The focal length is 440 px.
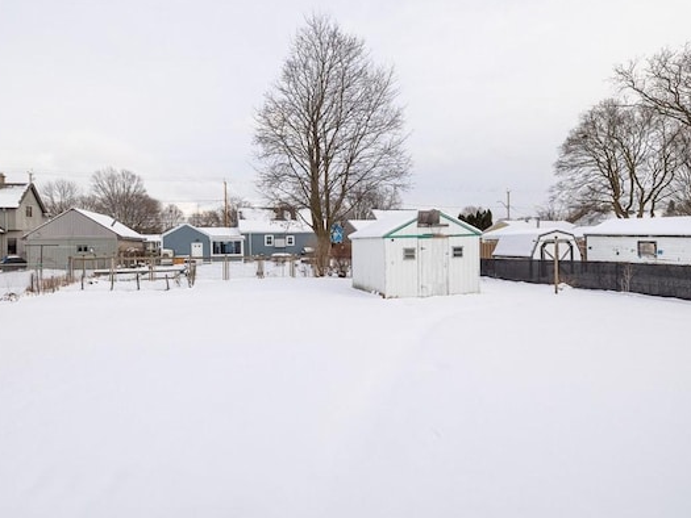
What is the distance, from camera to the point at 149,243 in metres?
48.8

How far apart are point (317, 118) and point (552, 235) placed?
13.4m

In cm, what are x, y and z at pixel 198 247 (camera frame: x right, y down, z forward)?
(-1312, -99, 3872)

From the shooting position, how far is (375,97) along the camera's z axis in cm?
2328

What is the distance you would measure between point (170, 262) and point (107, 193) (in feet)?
119

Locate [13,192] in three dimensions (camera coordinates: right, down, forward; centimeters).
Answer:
(-2627, -526, 3350)

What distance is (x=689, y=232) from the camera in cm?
1665

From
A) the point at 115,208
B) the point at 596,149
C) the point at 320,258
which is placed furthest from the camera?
the point at 115,208

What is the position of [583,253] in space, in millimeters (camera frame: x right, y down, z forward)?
(12426, -320, 24135)

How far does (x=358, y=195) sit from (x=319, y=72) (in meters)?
6.73

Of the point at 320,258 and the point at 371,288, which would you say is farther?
the point at 320,258

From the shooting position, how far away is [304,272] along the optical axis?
2330cm

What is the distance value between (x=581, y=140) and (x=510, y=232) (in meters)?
11.8

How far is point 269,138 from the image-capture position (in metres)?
22.8

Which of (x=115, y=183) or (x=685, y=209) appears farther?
(x=115, y=183)

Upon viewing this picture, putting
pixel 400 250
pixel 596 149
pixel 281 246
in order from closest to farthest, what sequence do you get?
pixel 400 250 → pixel 596 149 → pixel 281 246

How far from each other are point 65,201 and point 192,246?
40.4m

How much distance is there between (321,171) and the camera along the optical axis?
913 inches

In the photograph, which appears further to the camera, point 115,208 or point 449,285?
point 115,208

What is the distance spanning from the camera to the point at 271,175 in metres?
23.0

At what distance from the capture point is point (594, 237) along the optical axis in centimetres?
2041

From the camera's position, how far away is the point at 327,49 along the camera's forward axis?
2317 centimetres

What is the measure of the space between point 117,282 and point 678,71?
3038cm
